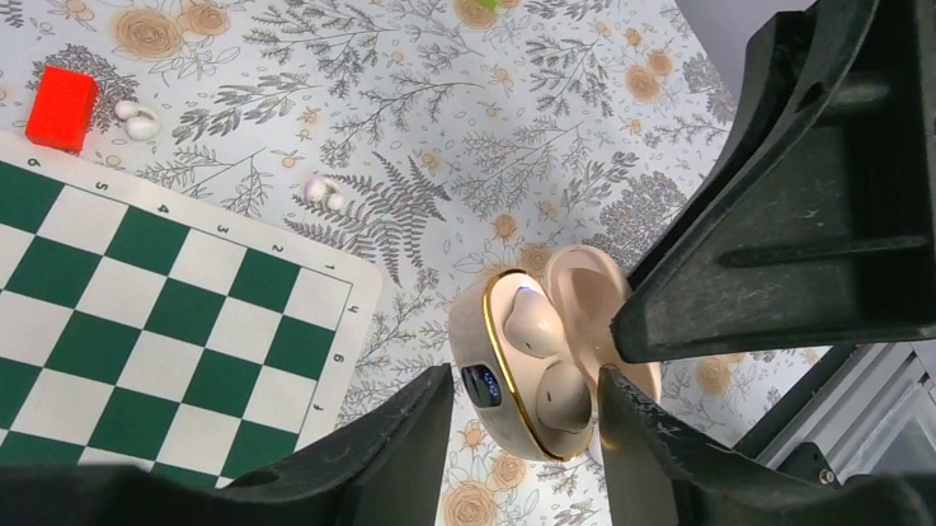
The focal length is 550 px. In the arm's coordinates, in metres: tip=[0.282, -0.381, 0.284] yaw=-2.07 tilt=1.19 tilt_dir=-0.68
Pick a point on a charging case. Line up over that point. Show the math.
Charging case: at (586, 286)
Where the gripper would land: (522, 379)
Gap right in the image ≈ 0.012 m
Gap up in the image ≈ 0.024 m
Image right, in the arm's axes = (cos(yaw), sin(yaw)) = (cos(-2.07), sin(-2.07)) = (-0.479, -0.878)
Image up, in the arm's axes = (-sin(yaw), cos(yaw)) = (0.878, -0.479)
Move = gap right · image right + gap up · image up = 0.012 · (-0.479, -0.878) + 0.024 · (0.878, -0.479) = (0.015, -0.022) m
New position = tip + move = (0.282, -0.381) + (0.015, -0.022) = (0.297, -0.403) m
Distance to move = √(0.015² + (-0.022)²) = 0.027 m
Lined up before the move (within 0.02 m)? 0.027 ≥ 0.02, so no
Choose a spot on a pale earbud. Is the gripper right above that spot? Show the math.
Pale earbud: at (534, 329)
Where the gripper would land: (522, 379)
Gap right in the image ≈ -0.004 m
Gap up in the image ≈ 0.010 m
Image right, in the arm's axes = (cos(yaw), sin(yaw)) = (cos(-2.07), sin(-2.07)) = (-0.479, -0.878)
Image up, in the arm's axes = (-sin(yaw), cos(yaw)) = (0.878, -0.479)
Move = gap right · image right + gap up · image up = -0.004 · (-0.479, -0.878) + 0.010 · (0.878, -0.479) = (0.011, -0.001) m
New position = tip + move = (0.282, -0.381) + (0.011, -0.001) = (0.293, -0.382) m
Distance to move = √(0.011² + (-0.001)²) = 0.011 m
Lined up (within 0.02 m)? 0.011 < 0.02, so yes
